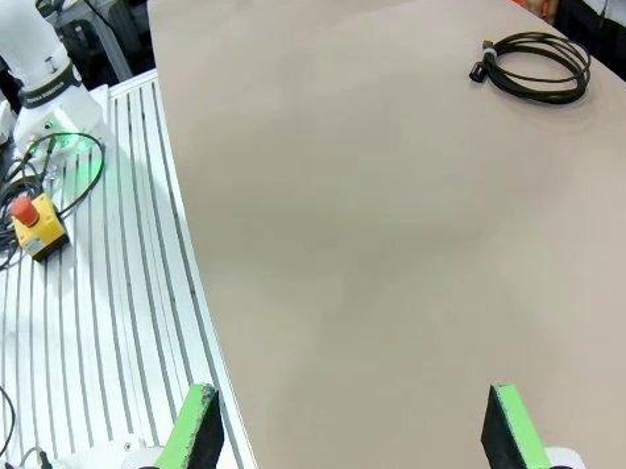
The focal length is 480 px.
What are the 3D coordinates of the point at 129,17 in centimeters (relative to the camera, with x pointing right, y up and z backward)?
(-91.3, 108.3, -208.8)

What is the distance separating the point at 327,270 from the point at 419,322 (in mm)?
96

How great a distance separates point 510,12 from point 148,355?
75.1cm

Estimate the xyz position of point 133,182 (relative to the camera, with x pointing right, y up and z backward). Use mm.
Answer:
(-308, 92, -780)

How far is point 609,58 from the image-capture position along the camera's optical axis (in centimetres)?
68.2

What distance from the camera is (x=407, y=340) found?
37.0 cm

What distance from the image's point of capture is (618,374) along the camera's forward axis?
0.316 m

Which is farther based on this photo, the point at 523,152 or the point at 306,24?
the point at 306,24

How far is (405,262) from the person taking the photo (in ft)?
1.367

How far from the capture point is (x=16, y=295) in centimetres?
67.2

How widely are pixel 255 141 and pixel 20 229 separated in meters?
0.428

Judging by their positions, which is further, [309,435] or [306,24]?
[306,24]

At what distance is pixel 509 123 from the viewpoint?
51.1 centimetres

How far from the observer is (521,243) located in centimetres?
40.9

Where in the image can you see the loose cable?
(534,66)

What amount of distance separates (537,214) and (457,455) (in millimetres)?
244

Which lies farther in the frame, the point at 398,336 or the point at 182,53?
the point at 182,53

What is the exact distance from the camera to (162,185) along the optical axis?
2.505ft
